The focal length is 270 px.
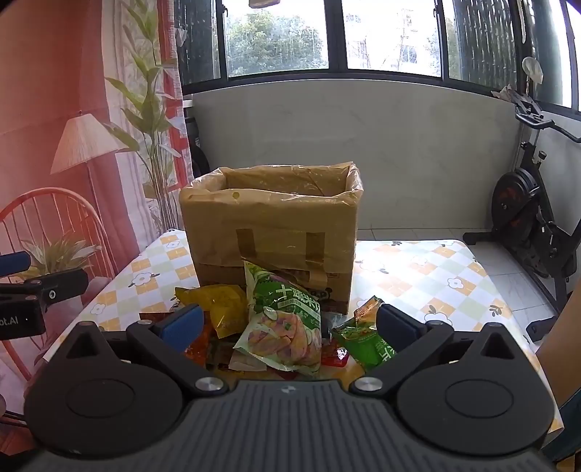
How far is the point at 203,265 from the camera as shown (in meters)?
0.481

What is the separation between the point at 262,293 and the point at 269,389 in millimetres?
301

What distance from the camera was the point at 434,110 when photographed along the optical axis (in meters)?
1.352

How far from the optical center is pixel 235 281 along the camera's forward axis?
1.573 feet

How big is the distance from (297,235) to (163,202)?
0.649m

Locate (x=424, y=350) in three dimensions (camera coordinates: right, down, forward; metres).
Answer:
(0.040, 0.033, 0.068)

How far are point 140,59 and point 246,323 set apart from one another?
83.2 centimetres

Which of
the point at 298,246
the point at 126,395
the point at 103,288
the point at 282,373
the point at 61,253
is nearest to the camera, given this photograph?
the point at 126,395

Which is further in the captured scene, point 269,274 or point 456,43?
point 456,43

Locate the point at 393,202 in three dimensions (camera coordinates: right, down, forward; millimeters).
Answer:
(692, -251, 1688)

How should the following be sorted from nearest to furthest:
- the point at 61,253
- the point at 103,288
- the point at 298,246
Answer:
the point at 298,246
the point at 61,253
the point at 103,288

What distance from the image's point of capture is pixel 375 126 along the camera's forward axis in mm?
1460

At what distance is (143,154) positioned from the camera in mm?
733

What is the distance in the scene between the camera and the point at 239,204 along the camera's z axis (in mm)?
401

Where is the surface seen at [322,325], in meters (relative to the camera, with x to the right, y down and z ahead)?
(0.057, 0.143, 0.437)

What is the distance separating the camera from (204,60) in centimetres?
148.3

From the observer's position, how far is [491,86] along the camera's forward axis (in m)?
1.282

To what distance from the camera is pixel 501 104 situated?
1220 millimetres

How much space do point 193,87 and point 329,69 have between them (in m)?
0.892

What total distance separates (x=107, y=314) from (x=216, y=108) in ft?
4.621

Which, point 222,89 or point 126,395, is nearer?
point 126,395

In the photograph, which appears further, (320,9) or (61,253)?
(320,9)

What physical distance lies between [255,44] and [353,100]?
737 millimetres
